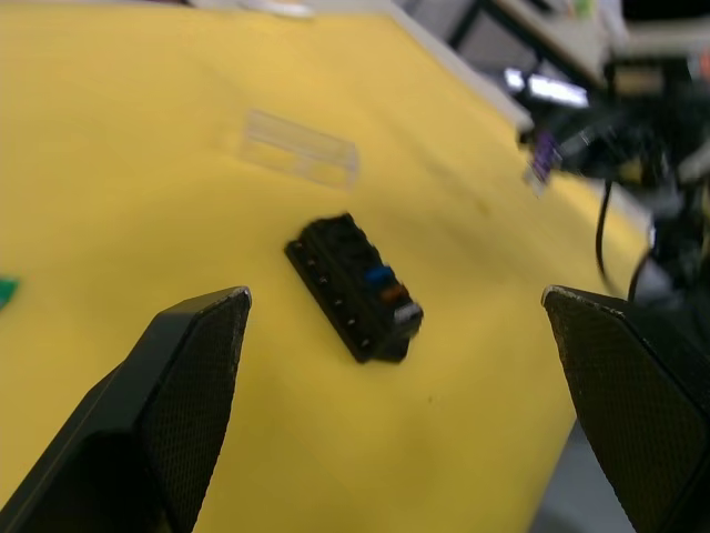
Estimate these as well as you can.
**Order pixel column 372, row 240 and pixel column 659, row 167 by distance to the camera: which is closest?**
pixel column 659, row 167

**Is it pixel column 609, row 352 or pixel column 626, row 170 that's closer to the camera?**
pixel column 609, row 352

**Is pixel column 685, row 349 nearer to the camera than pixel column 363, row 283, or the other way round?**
pixel column 685, row 349

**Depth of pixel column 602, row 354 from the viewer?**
around 7.9 cm

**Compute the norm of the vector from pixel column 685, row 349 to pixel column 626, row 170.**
around 20.8 cm

